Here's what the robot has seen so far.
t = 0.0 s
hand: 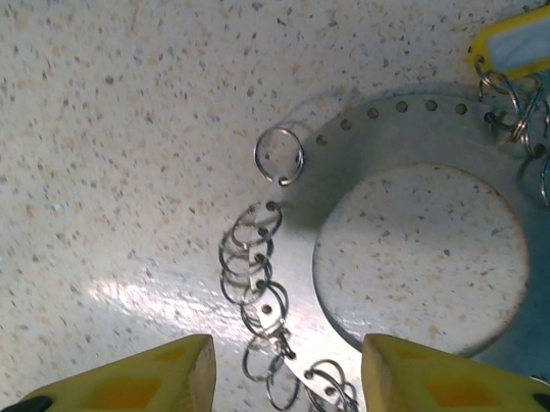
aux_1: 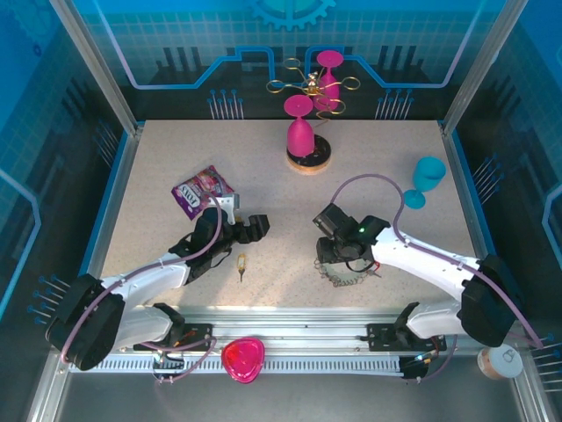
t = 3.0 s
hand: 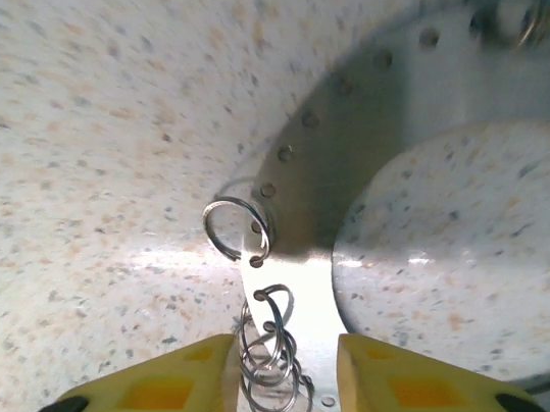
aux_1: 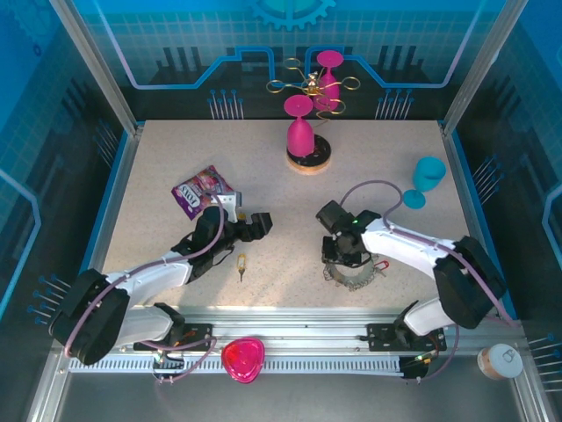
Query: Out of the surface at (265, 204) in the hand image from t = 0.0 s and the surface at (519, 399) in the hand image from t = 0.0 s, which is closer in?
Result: surface at (519, 399) in the hand image from t = 0.0 s
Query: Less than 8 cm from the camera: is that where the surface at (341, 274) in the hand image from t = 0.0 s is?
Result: nope
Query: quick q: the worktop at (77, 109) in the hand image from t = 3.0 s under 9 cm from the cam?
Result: nope
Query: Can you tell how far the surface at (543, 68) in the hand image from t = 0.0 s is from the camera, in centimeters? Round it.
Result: 15
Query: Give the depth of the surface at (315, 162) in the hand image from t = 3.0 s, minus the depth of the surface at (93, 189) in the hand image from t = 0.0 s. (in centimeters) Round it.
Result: -7
